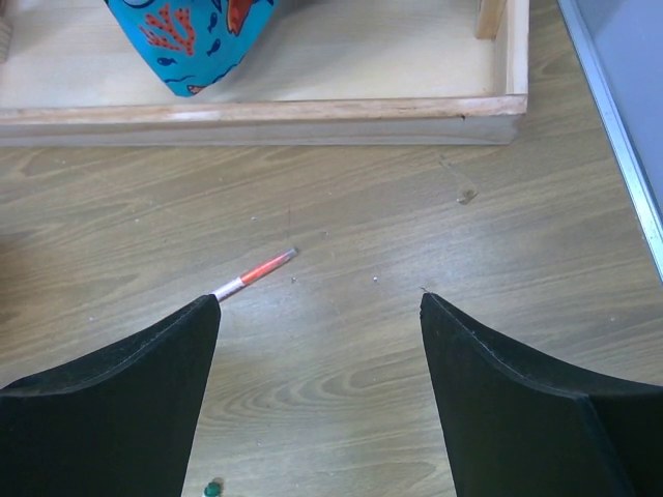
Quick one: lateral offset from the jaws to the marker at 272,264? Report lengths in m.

0.046 m left

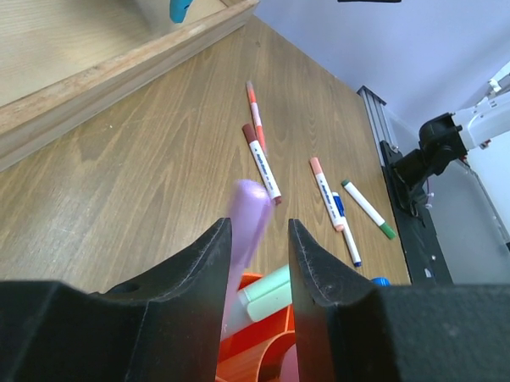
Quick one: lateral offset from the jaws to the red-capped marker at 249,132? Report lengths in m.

0.026 m left

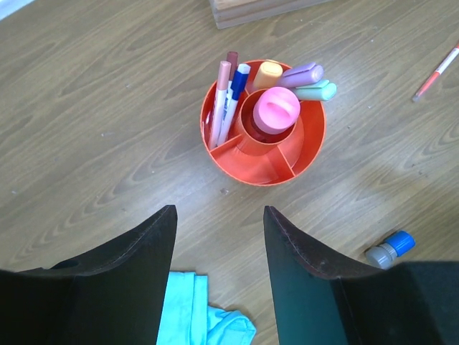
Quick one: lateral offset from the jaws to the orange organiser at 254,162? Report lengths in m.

0.039 m right

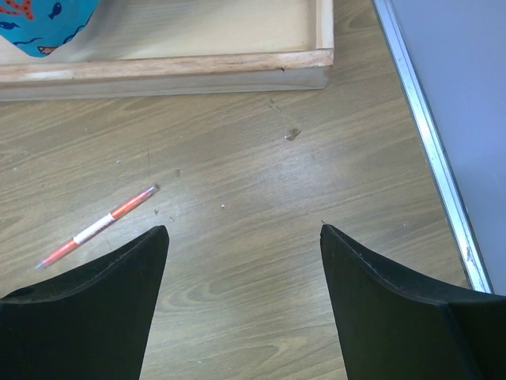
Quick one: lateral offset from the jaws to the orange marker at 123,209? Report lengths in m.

0.131 m left

